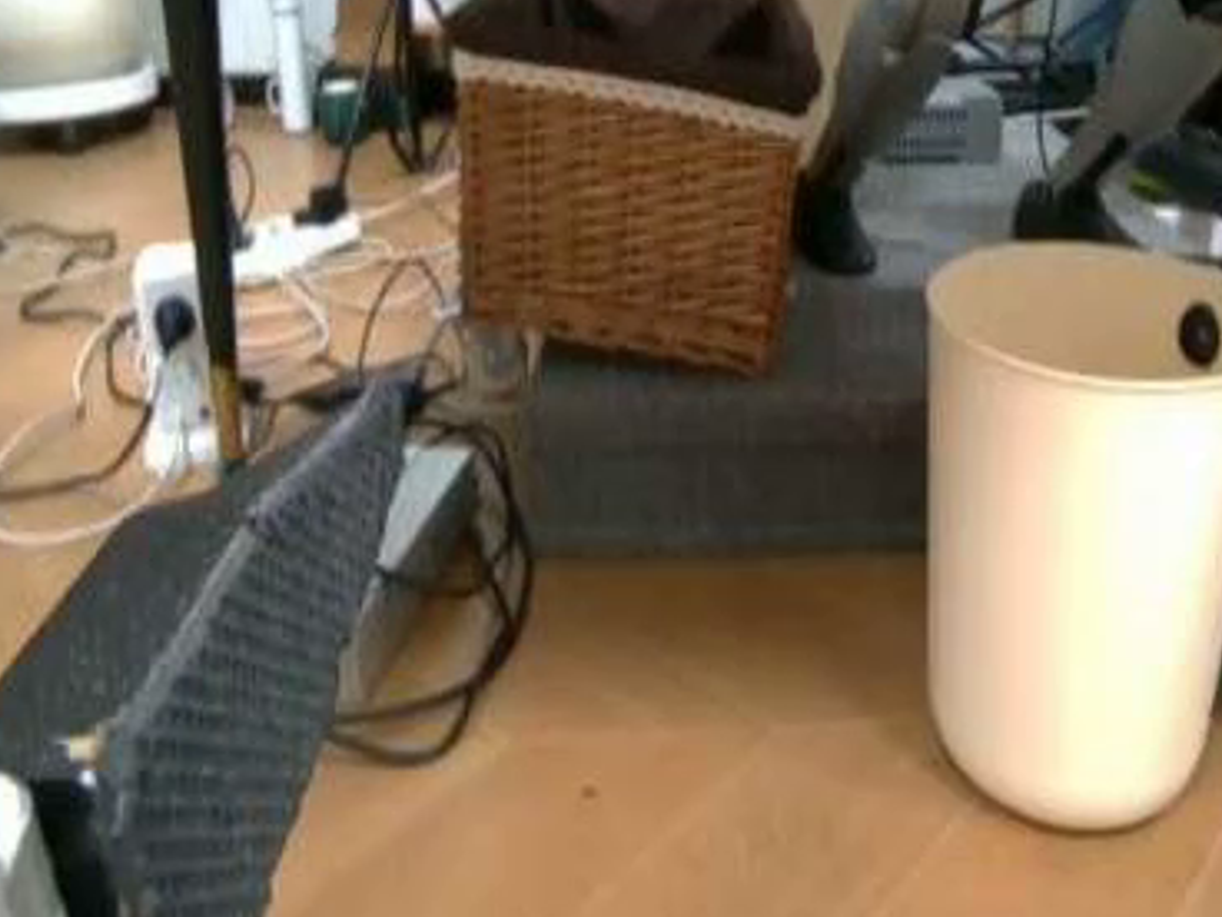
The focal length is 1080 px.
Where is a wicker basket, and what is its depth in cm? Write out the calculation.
Location: (622, 201)
Endpoints: (461, 189), (789, 244)
Size in the image = √((789 − 461)² + (244 − 189)²) = 333 px
Physical size ≈ 29.6 cm
Distance = focal length × physical size ÷ size in the image = 1080 × 29.6 ÷ 333 = 96.0 cm
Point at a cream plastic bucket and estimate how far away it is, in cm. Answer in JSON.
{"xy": [1097, 456], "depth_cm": 61.5}
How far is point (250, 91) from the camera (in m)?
2.612
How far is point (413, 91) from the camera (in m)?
2.149
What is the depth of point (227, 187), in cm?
100.1
